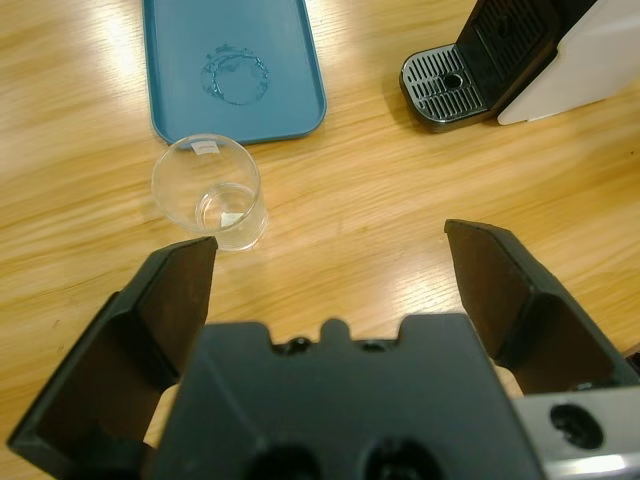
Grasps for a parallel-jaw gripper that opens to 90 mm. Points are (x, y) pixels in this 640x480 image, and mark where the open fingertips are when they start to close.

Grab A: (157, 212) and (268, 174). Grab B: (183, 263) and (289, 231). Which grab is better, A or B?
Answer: A

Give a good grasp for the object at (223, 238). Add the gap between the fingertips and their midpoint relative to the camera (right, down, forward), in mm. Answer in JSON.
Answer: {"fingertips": [[162, 227], [263, 166]], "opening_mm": 90, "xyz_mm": [-87, -50, 232]}

